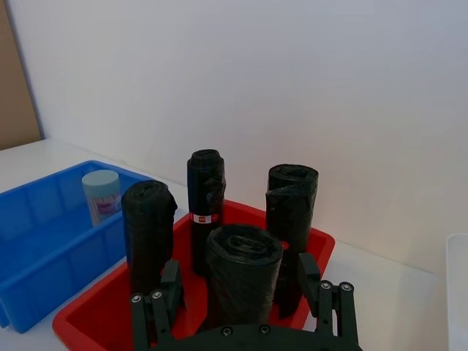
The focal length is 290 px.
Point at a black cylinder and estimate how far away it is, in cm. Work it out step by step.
Pixel: (244, 254)
Endpoints: (205, 276), (276, 276)
Apparent span = 276 - 205 = 71 px
Physical span ≈ 4.5 cm
Depth = focal length × physical span / apparent span = 290 × 4.5 / 71 = 18.4 cm
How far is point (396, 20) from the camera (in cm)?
30.8
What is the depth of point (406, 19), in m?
0.303
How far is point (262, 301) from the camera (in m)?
0.178
